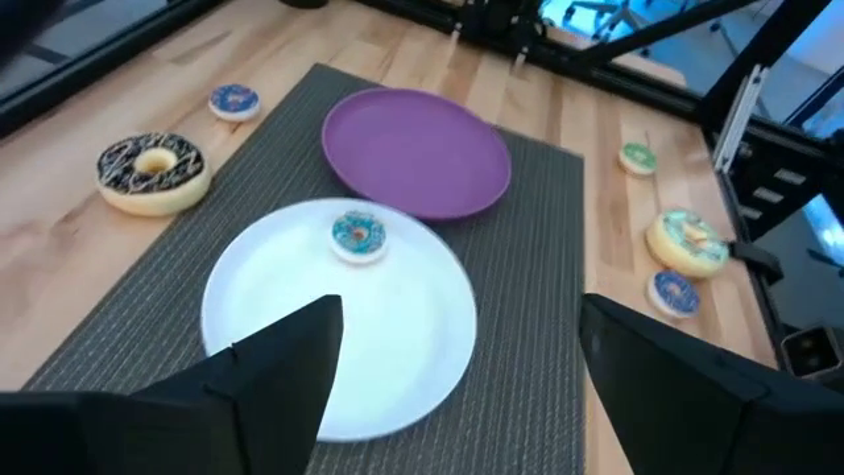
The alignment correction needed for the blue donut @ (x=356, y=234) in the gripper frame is 2.7 inches left and 2.4 inches down.
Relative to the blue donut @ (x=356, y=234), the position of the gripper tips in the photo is lower.
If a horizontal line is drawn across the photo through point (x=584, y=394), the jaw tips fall above it.
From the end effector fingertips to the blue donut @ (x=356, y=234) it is 10.2 inches.
